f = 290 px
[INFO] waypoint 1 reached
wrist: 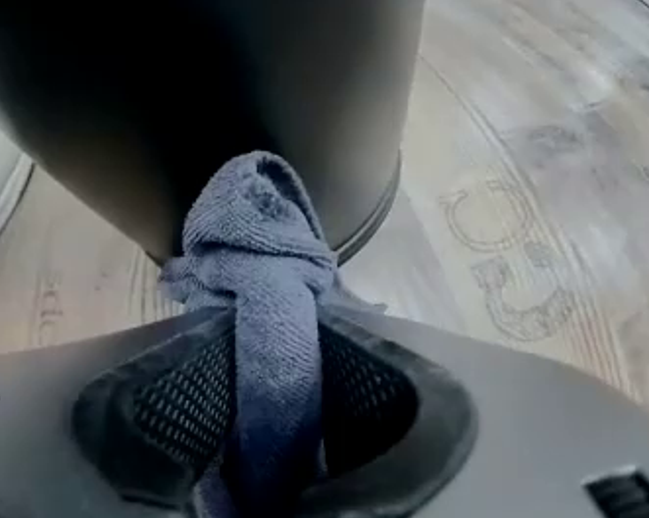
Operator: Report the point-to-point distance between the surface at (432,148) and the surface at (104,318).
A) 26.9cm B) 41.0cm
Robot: A
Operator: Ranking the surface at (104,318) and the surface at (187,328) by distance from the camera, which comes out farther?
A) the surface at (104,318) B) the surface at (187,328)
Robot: A
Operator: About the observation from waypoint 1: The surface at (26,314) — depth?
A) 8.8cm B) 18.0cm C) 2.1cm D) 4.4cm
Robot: B
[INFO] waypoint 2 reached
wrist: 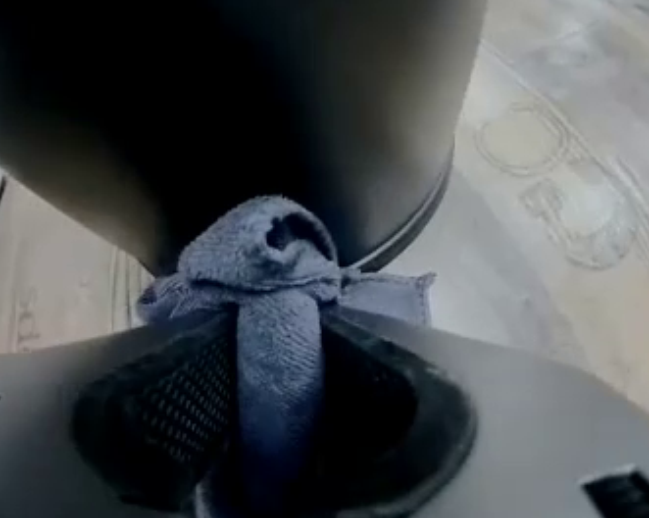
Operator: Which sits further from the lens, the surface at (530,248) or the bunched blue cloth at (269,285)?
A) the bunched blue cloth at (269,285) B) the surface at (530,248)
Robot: B
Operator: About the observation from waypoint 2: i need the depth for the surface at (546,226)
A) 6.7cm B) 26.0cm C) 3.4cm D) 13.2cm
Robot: D
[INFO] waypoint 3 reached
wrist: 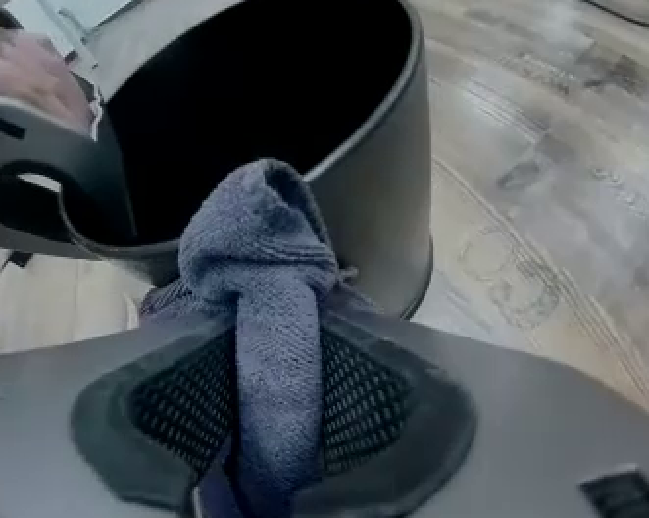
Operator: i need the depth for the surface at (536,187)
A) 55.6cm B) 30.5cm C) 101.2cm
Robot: B
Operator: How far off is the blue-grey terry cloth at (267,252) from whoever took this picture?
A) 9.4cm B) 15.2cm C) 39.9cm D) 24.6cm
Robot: A
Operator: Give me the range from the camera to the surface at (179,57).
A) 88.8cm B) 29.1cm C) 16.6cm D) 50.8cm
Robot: C
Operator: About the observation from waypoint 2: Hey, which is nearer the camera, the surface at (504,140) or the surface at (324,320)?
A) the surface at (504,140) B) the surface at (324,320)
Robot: B
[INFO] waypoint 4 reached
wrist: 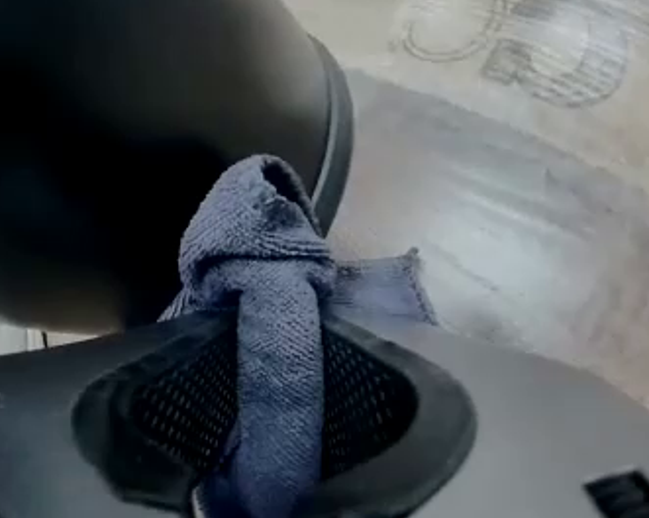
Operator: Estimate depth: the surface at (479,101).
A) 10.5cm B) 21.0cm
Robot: A
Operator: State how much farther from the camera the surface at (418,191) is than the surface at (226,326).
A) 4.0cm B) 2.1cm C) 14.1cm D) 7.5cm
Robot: B
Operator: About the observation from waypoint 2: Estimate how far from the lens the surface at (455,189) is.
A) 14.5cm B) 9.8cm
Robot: A
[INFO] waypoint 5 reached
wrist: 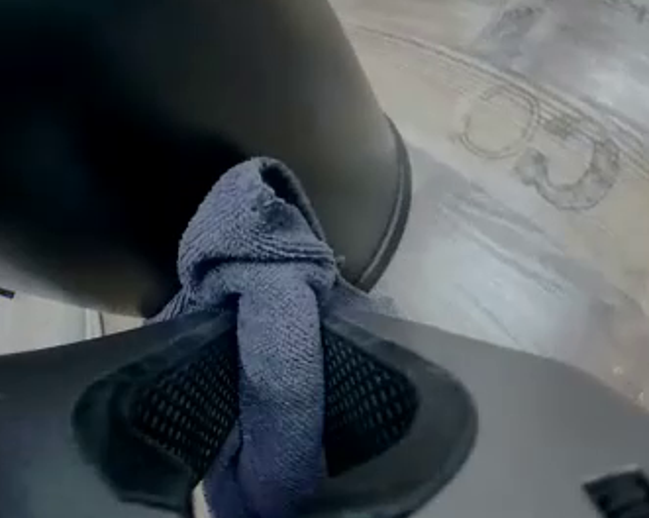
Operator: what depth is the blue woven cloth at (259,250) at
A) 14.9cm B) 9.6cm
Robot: B
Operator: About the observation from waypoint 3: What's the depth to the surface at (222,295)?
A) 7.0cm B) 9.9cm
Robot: B
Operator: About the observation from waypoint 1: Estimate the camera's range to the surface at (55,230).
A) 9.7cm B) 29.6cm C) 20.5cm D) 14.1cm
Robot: C
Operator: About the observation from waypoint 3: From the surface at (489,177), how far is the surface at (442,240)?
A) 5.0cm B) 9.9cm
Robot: B
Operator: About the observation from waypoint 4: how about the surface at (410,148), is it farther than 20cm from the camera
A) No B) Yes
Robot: A
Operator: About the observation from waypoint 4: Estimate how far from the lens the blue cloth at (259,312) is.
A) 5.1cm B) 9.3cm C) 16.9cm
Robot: B
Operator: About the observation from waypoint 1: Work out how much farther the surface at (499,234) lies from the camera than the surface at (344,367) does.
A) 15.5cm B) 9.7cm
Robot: B
